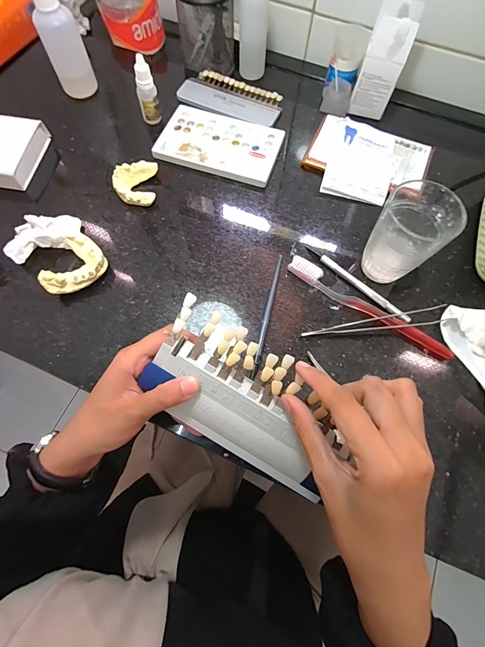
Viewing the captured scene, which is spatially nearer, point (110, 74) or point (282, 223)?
point (282, 223)

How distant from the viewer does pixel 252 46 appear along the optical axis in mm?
462

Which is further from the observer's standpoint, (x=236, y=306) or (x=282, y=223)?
(x=282, y=223)

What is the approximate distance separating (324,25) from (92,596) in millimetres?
747

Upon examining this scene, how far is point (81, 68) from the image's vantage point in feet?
1.390

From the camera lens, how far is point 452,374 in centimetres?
31.7

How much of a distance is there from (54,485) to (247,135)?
0.447 m

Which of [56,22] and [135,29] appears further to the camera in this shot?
[135,29]

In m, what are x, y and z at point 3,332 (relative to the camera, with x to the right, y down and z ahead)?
(-0.244, 0.009, 0.320)

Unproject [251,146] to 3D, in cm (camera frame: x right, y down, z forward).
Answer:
(1.2, -23.3, 41.3)

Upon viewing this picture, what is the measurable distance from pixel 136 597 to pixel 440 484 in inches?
10.69

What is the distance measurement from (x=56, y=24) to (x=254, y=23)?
0.836 feet

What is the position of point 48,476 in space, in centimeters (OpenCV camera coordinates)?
(-15.9, 12.5, 25.7)

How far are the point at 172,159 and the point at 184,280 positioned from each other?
0.573 ft

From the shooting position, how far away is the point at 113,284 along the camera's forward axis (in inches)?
13.52

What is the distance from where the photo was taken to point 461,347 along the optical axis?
0.325m

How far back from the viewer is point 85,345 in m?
0.321

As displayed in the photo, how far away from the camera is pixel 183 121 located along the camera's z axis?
425 mm

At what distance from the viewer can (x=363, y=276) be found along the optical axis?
35.8 cm

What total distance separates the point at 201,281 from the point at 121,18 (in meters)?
0.484

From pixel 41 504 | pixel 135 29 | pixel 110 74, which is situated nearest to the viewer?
pixel 41 504

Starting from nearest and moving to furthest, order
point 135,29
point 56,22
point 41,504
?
point 41,504
point 56,22
point 135,29

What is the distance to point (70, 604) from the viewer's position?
226 millimetres
